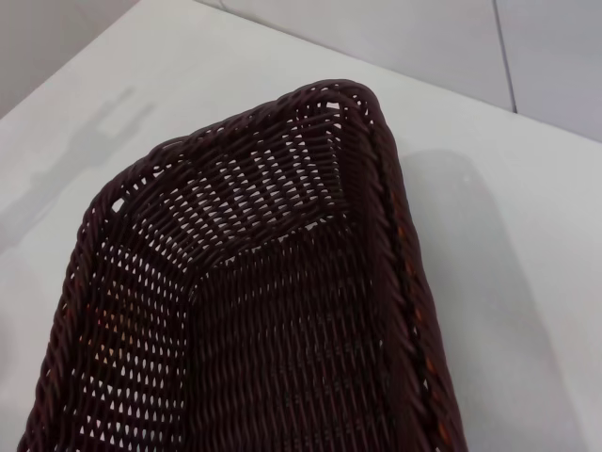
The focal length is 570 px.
<question>Please tell me the depth of point 323,64 as seen from the camera. Answer in m.</question>
<answer>0.521</answer>
<question>Can you tell if point 353,400 is closer to the camera than point 300,59? Reply YES or NO.</question>
<answer>YES</answer>
<question>Farther one, point 574,315 or point 19,323?</question>
<answer>point 19,323</answer>
<question>So how far away from us is point 542,69 in this picture, in m?</question>
<answer>0.339</answer>
<question>Can you tell how far point 471,337 is from the camera, in m?</question>
<answer>0.313</answer>
